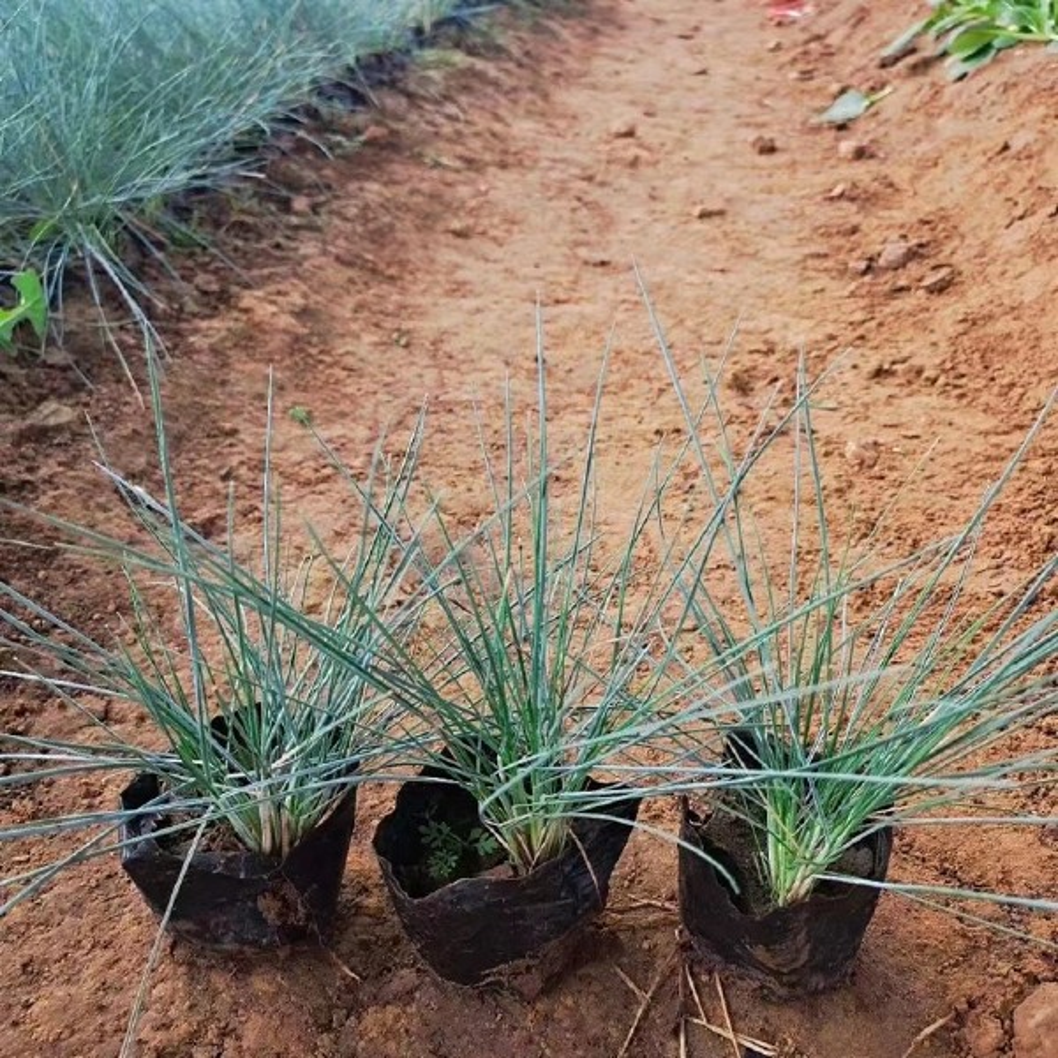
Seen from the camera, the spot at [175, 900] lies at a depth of 34 inches.
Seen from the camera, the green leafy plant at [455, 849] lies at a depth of 35 inches.
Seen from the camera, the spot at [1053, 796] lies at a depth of 38 inches.
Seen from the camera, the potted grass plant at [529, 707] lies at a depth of 33 inches.
